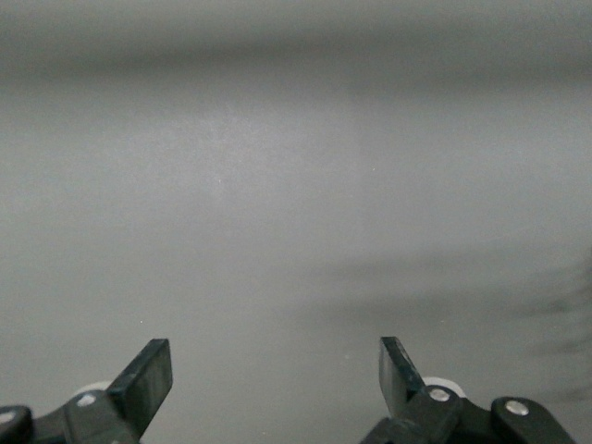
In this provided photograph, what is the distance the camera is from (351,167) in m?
0.530

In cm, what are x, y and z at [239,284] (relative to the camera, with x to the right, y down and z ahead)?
(-9.1, 8.9, 54.7)

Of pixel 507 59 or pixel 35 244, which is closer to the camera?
pixel 507 59

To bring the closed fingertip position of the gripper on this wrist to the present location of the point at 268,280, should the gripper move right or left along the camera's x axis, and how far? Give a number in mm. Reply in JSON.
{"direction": "left", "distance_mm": 36}

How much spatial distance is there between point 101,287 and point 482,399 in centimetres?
61.9

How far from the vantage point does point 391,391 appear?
5.19 inches

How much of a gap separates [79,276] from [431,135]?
57.4 cm

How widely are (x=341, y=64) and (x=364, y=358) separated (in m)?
0.443

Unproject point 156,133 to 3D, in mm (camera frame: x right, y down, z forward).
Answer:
(-211, -137, 529)

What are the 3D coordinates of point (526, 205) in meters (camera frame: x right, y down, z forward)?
(0.340, -0.030, 0.531)

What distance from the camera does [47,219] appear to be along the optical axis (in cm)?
54.2

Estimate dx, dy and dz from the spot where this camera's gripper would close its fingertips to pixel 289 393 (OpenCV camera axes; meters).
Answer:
(-0.004, 0.201, 0.397)

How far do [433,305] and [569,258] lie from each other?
21.6cm

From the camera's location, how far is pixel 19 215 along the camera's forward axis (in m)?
0.542

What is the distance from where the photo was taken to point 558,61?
0.512m

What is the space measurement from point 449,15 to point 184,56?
0.386m

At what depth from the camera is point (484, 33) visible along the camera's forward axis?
51.0 centimetres

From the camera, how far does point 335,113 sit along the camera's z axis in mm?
523

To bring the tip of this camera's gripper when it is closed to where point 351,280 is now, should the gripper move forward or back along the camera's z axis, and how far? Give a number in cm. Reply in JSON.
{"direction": "forward", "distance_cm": 38.0}

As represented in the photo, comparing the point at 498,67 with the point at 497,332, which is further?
the point at 497,332

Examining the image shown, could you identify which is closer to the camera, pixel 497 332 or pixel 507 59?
pixel 507 59

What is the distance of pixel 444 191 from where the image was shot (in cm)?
53.1

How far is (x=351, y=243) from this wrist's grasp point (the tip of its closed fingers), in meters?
0.387

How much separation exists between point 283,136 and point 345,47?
155 millimetres

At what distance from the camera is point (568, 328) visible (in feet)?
1.794
